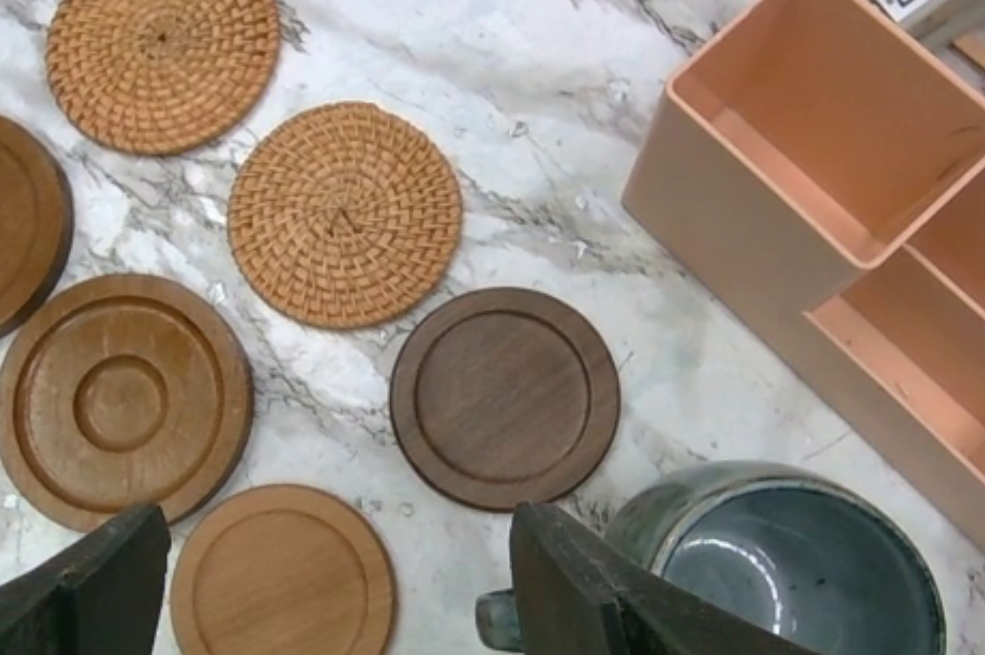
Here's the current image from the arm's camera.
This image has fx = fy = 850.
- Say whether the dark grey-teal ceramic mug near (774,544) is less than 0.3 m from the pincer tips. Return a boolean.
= True
